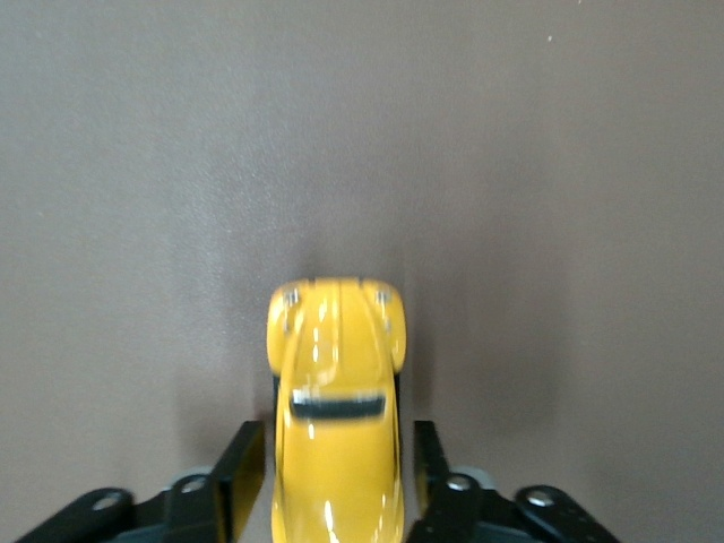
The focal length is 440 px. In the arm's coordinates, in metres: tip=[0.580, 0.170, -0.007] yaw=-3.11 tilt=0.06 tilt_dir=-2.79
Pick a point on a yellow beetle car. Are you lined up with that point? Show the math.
Yellow beetle car: pixel (335, 330)
Going straight down, the gripper lands at: (338, 442)
Error right in the picture ≈ 0.001 m
Error up in the picture ≈ 0.048 m
Picture right, in the arm's axes = (cos(yaw), sin(yaw)) = (cos(-3.11), sin(-3.11)) = (-1.000, -0.032)
Picture up, in the arm's axes = (-sin(yaw), cos(yaw)) = (0.032, -1.000)
Move = error right × picture right + error up × picture up = 0.001 × (-1.000, -0.032) + 0.048 × (0.032, -1.000) = (0.001, -0.048) m
Goal = tip + move = (0.580, 0.170) + (0.001, -0.048) = (0.581, 0.122) m
Distance to move = √(0.001² + (-0.048)²) = 0.048 m
Lined up (within 0.02 m)? 0.048 ≥ 0.02, so no
